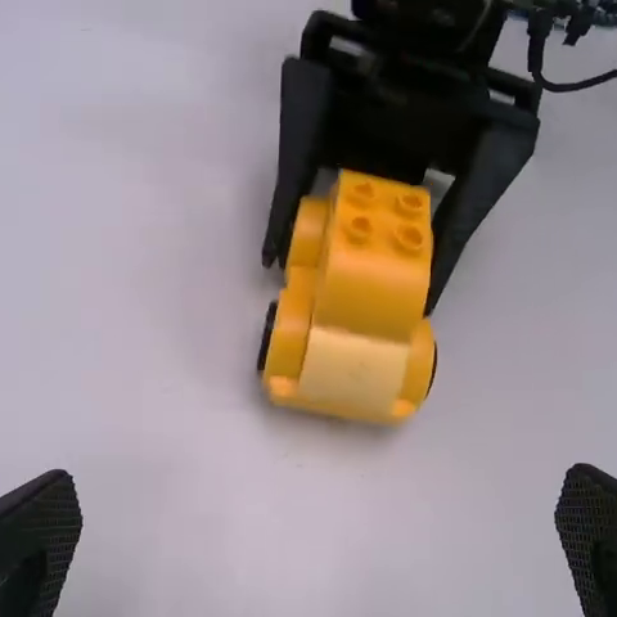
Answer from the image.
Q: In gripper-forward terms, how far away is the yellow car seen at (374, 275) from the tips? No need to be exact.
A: Roughly 3 inches
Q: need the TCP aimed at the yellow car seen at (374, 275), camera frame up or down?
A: Up
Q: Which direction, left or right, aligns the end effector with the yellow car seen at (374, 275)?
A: Right
